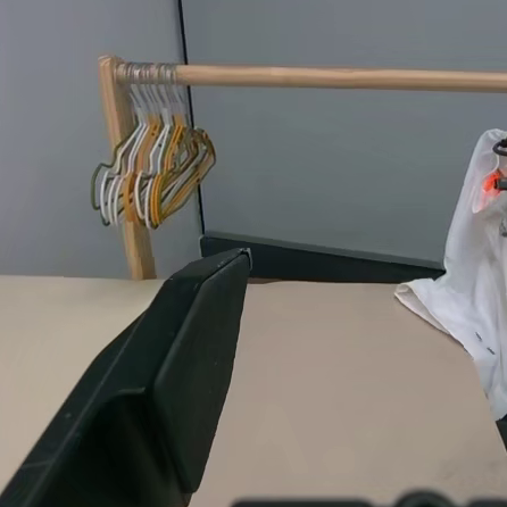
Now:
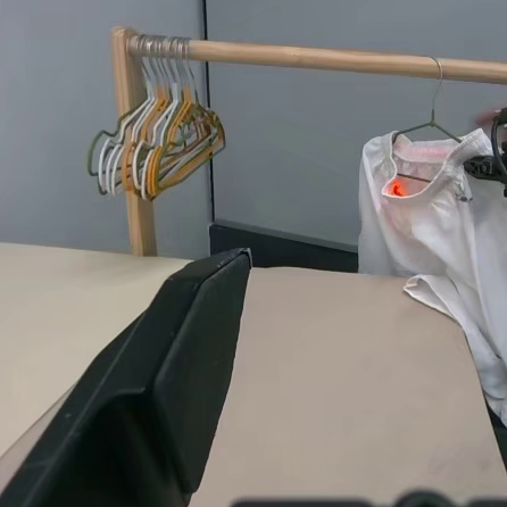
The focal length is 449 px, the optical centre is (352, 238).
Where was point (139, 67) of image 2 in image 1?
[127, 95]
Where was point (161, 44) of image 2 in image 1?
[149, 71]
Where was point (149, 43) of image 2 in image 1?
[137, 71]
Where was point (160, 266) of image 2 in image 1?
hidden
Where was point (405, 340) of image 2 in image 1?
[406, 348]
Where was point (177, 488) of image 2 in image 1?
on the gripper
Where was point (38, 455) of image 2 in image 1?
on the gripper
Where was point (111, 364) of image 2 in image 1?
on the gripper
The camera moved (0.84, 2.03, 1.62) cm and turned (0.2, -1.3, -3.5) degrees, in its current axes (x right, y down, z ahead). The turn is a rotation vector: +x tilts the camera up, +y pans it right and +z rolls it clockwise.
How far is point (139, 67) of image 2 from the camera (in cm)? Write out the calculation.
In image 1: (127, 95)
Lens distortion: small
With the camera's turn undone = (127, 95) rotated by (-0.2, 1.3, 3.5) degrees = (149, 85)
Disparity in y = 85 - 67 = 18 px
Pixels from centre = 85 - 238 = -153 px
Depth = (focal length * move down - pixels from centre * move ahead) / disparity = (449 * 2.03 - (-153) * 1.62) / 18 = (911.47 - (-247.86)) / 18 = 1159.33 / 18 = 64.4 cm
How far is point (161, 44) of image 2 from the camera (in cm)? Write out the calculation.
In image 1: (149, 71)
Lens distortion: small
With the camera's turn undone = (149, 71) rotated by (-0.2, 1.3, 3.5) degrees = (172, 63)
Disparity in y = 63 - 44 = 19 px
Pixels from centre = 63 - 238 = -175 px
Depth = (focal length * move down - pixels from centre * move ahead) / disparity = (449 * 2.03 - (-175) * 1.62) / 19 = (911.47 - (-283.5)) / 19 = 1194.97 / 19 = 62.9 cm
